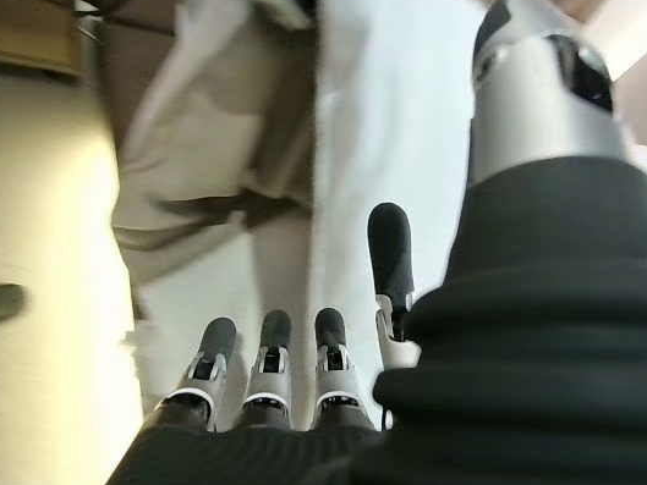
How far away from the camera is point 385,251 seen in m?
0.120

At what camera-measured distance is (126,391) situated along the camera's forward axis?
0.590 m

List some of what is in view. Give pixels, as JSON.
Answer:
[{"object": "hanging cloth", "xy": [373, 103]}]

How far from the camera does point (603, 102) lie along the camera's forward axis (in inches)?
2.29

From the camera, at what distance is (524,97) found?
62 mm

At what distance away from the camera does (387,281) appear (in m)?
0.121

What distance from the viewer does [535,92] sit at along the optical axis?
61 mm

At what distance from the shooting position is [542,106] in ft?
0.195

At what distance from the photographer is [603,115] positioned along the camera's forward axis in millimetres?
57
